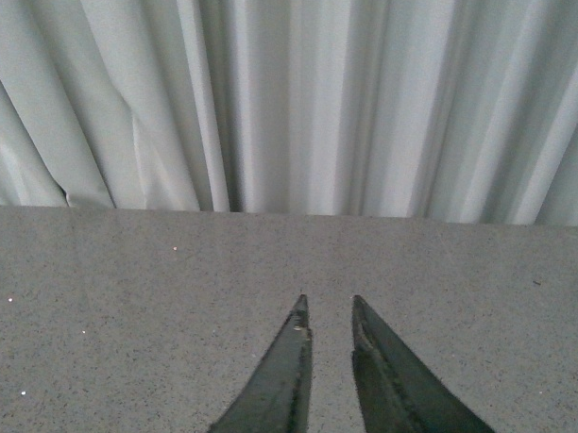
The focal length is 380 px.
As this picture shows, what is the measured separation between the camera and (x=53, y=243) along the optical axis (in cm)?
57.9

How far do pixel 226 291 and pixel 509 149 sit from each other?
0.507 m

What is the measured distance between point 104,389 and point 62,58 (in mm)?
462

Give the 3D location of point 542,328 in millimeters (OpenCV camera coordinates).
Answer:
(302, 134, 442)

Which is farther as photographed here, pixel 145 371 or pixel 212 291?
pixel 212 291

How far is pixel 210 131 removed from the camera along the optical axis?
1.919 ft

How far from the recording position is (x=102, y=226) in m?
0.620

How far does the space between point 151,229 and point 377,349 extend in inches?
23.20

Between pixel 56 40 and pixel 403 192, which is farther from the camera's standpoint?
pixel 403 192

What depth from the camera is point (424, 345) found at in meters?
0.421

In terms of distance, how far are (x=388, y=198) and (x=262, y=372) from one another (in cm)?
62.8

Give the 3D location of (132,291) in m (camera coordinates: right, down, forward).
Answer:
(-0.205, 0.099, 0.492)

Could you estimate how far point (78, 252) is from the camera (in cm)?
56.2

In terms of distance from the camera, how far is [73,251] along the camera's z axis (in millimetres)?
564

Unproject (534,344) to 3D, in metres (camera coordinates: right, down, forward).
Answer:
(0.279, 0.146, 0.421)

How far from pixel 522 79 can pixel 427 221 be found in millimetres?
253

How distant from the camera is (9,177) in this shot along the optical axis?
669 mm

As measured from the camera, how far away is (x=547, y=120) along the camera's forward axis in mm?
567

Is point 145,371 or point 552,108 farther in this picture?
point 552,108

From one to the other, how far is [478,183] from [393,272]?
0.240m

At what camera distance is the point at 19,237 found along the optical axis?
0.593m

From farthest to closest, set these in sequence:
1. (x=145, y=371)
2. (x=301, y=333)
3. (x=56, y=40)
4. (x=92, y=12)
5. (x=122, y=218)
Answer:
1. (x=122, y=218)
2. (x=56, y=40)
3. (x=92, y=12)
4. (x=145, y=371)
5. (x=301, y=333)

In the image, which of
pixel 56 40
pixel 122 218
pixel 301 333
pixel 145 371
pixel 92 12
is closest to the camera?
pixel 301 333
